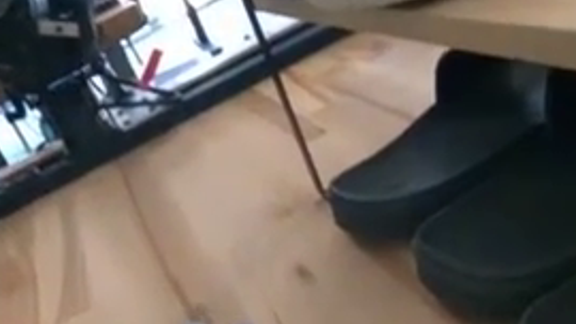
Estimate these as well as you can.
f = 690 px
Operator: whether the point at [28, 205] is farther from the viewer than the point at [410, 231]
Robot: Yes.
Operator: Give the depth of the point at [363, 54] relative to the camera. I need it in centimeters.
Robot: Approx. 71.9 cm.
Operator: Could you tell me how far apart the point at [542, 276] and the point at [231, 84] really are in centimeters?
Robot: Approx. 51.4 cm.
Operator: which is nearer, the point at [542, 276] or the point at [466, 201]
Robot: The point at [542, 276].
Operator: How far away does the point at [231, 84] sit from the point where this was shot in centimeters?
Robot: Approx. 76.9 cm.
